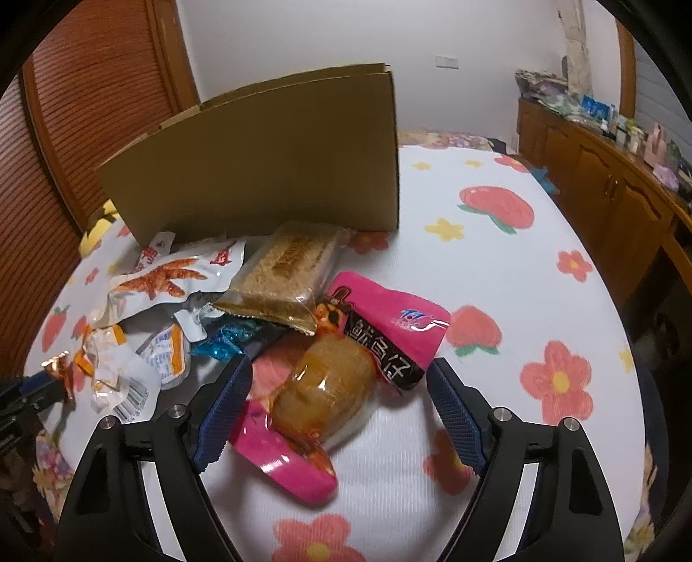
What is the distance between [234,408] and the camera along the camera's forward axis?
3.56 inches

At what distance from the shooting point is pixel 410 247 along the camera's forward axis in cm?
19.2

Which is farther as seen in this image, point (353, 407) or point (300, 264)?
point (300, 264)

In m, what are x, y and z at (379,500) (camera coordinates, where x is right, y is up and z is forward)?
(0.018, -0.096, 0.090)

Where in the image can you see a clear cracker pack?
(285, 273)

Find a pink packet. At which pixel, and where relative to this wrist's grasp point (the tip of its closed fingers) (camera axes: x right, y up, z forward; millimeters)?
(346, 368), offset (2, 2, -21)

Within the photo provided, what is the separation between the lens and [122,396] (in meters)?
0.111

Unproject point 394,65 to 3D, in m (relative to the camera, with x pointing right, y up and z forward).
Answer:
(0.385, 1.544, 1.363)

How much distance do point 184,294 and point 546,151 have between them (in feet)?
6.406

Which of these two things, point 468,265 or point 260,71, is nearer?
point 468,265

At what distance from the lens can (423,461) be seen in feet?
0.325

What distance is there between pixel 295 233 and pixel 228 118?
0.096m

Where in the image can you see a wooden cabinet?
(605,186)

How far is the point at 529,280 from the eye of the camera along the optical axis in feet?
0.503

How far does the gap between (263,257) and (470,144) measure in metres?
1.280

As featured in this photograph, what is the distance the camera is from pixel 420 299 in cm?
13.0

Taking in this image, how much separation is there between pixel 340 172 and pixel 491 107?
2138 mm

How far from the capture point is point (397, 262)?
184mm

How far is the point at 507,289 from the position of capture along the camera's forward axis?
15.3cm
